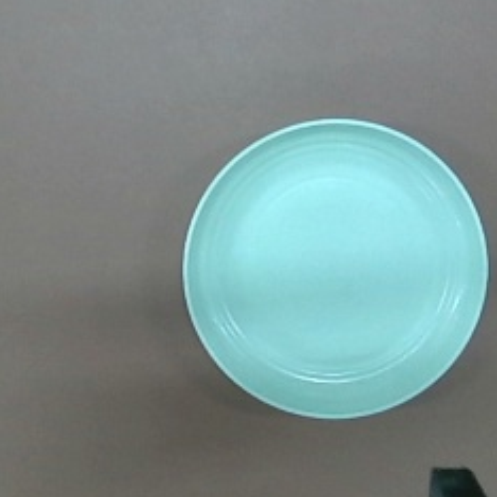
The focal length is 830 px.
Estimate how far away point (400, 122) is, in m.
0.55
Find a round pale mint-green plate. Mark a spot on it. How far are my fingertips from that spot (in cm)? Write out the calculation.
Where the fingertips would meet: pixel (188, 486), depth ≈ 16.4 cm
Round pale mint-green plate: pixel (334, 270), depth ≈ 55.5 cm
Forward = object depth - fingertip depth = 55.5 - 16.4 = 39.1 cm
Right of the fingertips ≈ 7.4 cm
Down from the fingertips ≈ 0.2 cm
Straight-line distance = sqrt(forward^2 + right^2 + down^2) = sqrt(39.1^2 + 7.4^2 + 0.2^2) = 39.8 cm
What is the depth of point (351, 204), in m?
0.55
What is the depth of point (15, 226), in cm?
56.2
